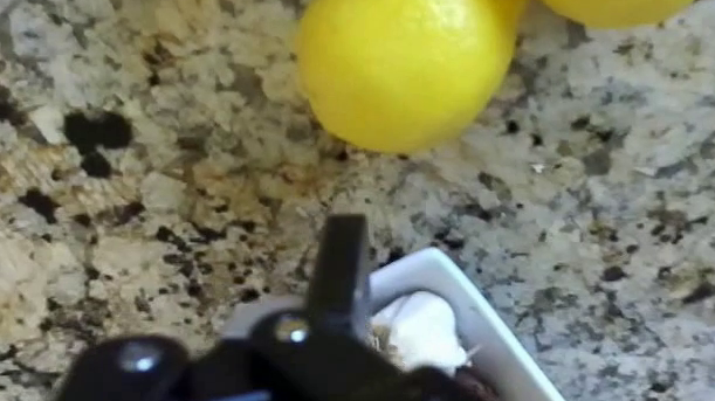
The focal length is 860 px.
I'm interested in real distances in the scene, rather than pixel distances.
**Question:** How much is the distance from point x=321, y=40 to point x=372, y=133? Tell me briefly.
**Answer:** Straight-line distance, point x=321, y=40 to point x=372, y=133: 0.030 meters.

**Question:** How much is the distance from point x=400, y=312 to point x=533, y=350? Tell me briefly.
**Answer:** Straight-line distance, point x=400, y=312 to point x=533, y=350: 0.089 meters.

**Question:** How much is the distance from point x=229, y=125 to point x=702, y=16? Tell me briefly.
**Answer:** Straight-line distance, point x=229, y=125 to point x=702, y=16: 0.164 meters.

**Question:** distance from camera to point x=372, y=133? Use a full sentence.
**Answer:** The picture puts point x=372, y=133 at a depth of 0.242 meters.

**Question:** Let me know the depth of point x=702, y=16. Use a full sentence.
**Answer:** Along the camera's viewing axis, point x=702, y=16 is 0.270 meters out.

